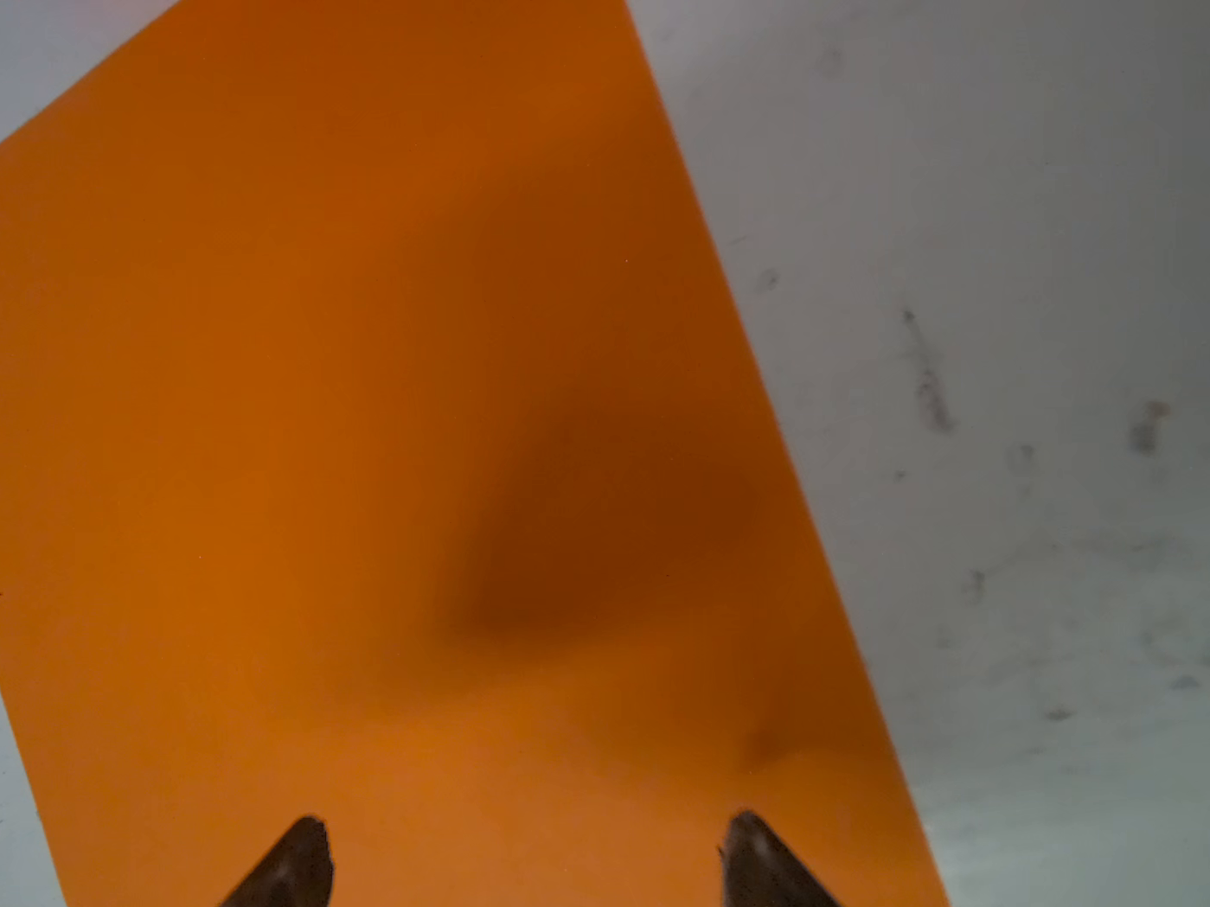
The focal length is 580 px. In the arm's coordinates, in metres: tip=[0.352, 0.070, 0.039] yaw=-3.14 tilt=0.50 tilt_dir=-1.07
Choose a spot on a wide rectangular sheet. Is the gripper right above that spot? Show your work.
Wide rectangular sheet: pixel (317, 450)
Where the gripper would land: (559, 765)
Offset right in the image ≈ -0.057 m
Offset up in the image ≈ 0.062 m
Image right, in the arm's axes = (cos(yaw), sin(yaw)) = (cos(-3.14), sin(-3.14)) = (-1.000, -0.002)
Image up, in the arm's axes = (-sin(yaw), cos(yaw)) = (0.002, -1.000)
Move = offset right × image right + offset up × image up = -0.057 × (-1.000, -0.002) + 0.062 × (0.002, -1.000) = (0.057, -0.062) m
New position = tip + move = (0.352, 0.070) + (0.057, -0.062) = (0.409, 0.008) m
Length of the move = √(0.057² + (-0.062)²) = 0.084 m
Lined up (within 0.02 m)? 0.084 ≥ 0.02, so no
